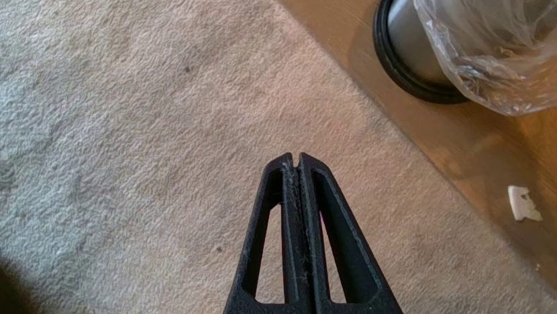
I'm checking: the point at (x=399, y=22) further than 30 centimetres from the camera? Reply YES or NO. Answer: YES.
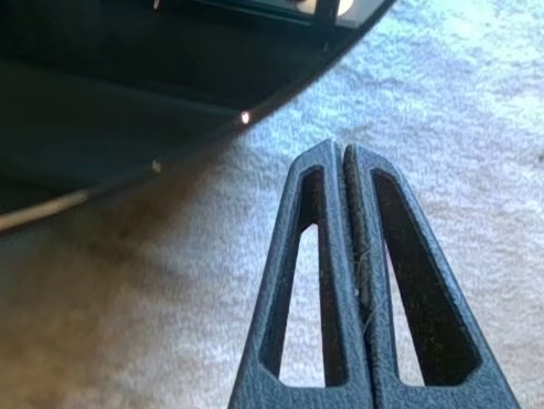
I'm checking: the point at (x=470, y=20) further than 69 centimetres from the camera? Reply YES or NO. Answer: YES.
